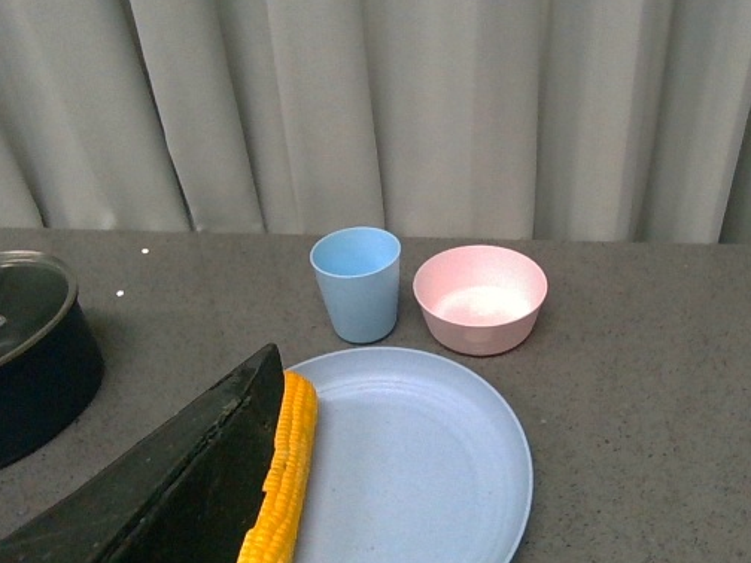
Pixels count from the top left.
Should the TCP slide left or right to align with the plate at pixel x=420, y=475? Left.
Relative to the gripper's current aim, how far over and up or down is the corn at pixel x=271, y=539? Left: 11.6cm; down: 24.5cm.
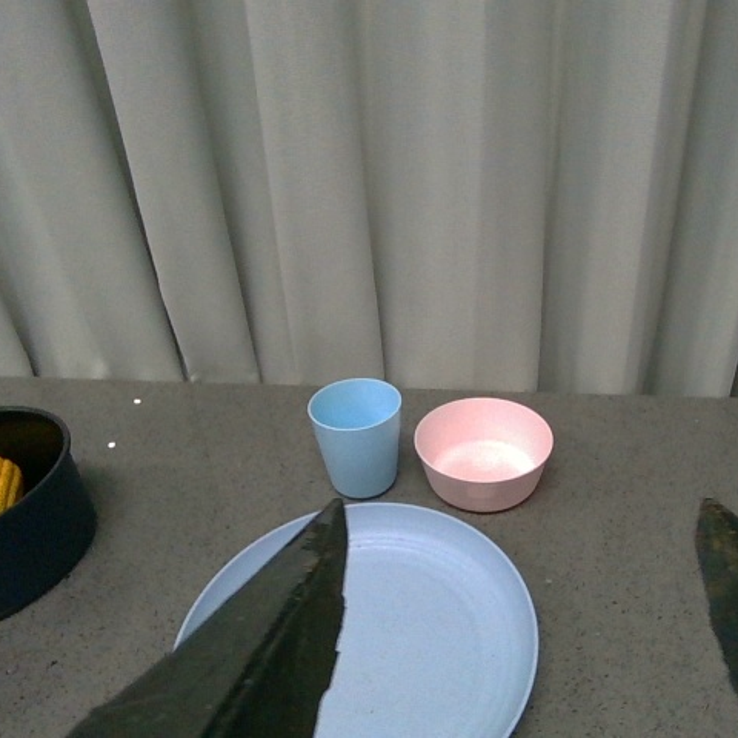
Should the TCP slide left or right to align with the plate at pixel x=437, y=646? Left.
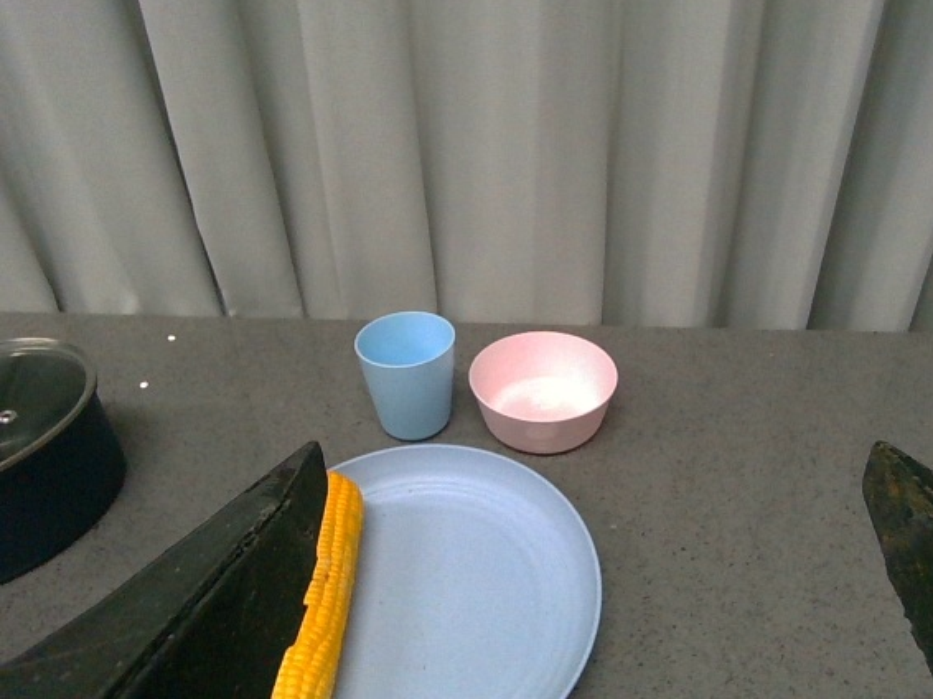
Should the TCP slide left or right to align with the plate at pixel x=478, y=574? Left.
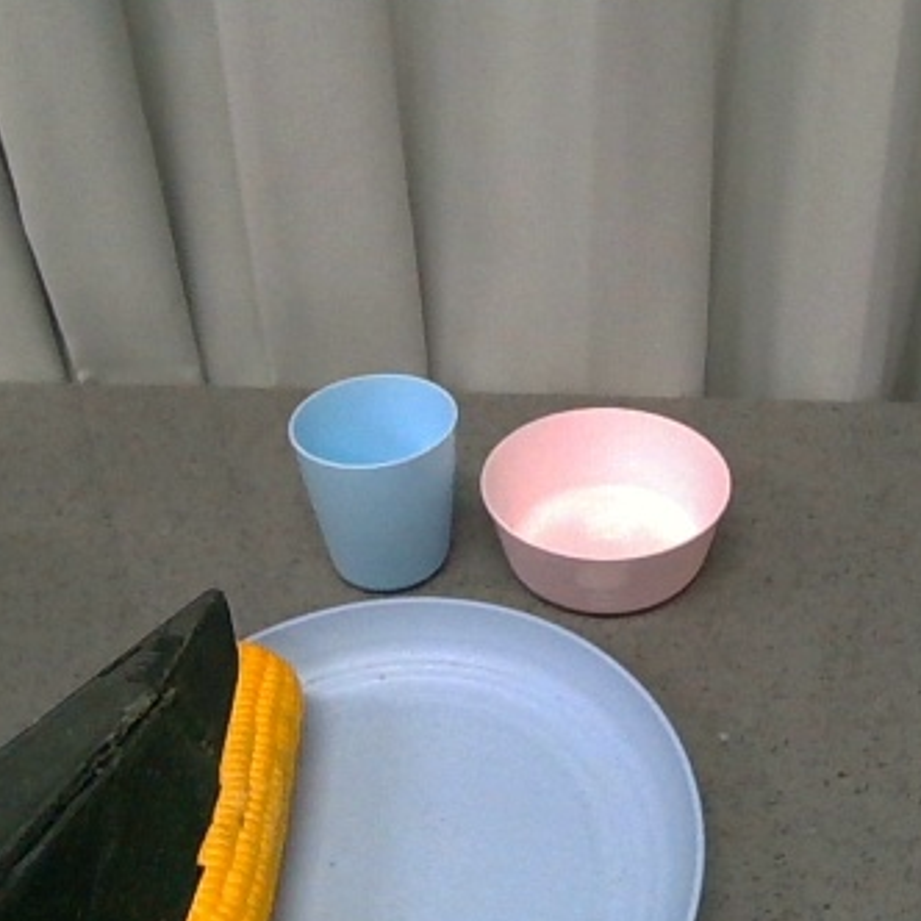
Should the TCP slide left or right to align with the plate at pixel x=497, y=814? Left.
